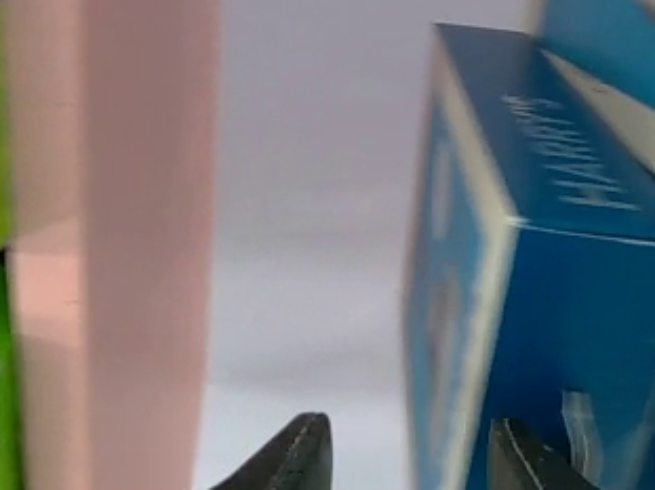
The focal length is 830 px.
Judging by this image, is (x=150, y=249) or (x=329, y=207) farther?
(x=329, y=207)

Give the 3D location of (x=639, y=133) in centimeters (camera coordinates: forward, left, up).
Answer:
(17.4, -6.7, 2.4)

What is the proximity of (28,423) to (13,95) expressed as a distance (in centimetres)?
7.5

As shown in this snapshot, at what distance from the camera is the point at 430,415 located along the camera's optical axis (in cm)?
19.7

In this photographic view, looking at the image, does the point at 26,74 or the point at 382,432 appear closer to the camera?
the point at 26,74

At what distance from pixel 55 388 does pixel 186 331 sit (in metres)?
0.125

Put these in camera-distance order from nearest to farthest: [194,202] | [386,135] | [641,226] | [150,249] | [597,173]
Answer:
[641,226]
[597,173]
[150,249]
[194,202]
[386,135]

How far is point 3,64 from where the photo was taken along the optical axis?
16.8 centimetres

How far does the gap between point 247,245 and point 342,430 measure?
0.467ft

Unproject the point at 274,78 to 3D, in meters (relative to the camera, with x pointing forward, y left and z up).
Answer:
(0.467, 0.028, 0.090)

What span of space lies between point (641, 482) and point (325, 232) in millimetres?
337

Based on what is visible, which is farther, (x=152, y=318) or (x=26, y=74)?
(x=152, y=318)

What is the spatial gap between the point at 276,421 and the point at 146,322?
312mm

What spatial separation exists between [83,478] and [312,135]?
0.997ft

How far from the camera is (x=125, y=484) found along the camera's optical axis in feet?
0.781

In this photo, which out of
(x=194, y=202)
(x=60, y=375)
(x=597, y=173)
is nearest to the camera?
(x=597, y=173)

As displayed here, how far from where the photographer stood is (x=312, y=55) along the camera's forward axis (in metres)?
0.461

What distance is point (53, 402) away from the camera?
0.194 metres

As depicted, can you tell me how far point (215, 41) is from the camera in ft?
1.075

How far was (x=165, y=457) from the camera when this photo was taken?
29.4 centimetres

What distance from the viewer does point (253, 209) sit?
494 millimetres

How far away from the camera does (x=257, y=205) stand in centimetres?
49.3

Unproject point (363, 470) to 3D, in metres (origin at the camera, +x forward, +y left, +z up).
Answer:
(0.559, -0.025, -0.154)
